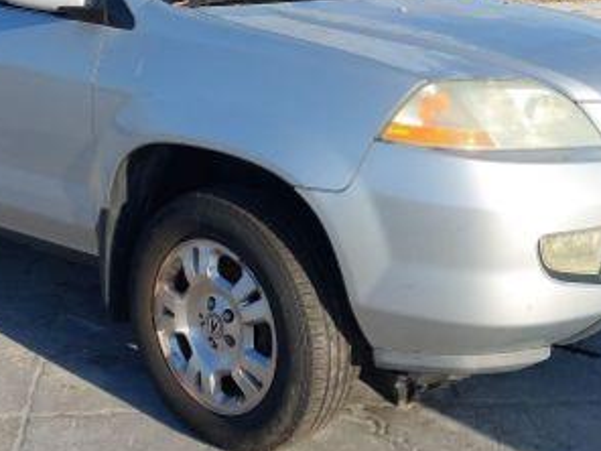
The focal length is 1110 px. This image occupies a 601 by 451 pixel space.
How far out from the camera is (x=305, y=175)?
295 cm

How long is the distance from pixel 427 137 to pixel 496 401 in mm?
1315

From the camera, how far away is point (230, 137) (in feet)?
10.1

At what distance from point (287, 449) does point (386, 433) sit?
1.15ft

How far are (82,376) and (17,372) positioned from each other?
243mm

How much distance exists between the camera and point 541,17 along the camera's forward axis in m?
3.79

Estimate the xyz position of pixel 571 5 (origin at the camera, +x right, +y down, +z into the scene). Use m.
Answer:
(5.31, -4.33, 21.91)

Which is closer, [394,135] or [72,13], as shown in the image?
[394,135]

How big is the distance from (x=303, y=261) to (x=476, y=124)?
61cm

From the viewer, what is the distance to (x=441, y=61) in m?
3.05

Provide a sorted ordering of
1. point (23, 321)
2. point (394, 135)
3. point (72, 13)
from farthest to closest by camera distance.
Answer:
point (23, 321)
point (72, 13)
point (394, 135)

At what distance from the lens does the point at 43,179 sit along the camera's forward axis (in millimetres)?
3716

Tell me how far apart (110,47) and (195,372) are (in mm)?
1050

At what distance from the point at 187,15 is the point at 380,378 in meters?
1.28

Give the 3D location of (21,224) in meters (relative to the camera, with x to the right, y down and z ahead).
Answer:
(-0.99, 0.00, 3.89)

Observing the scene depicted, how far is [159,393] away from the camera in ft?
11.9

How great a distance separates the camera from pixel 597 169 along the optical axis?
2979mm

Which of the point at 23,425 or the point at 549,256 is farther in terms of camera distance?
the point at 23,425

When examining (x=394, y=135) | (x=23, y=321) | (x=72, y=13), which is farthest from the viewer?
(x=23, y=321)

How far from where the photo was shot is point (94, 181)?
3.52 meters

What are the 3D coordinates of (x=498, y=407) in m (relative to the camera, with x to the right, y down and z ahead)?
(0.66, 0.60, 3.81)

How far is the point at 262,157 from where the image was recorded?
3.01m
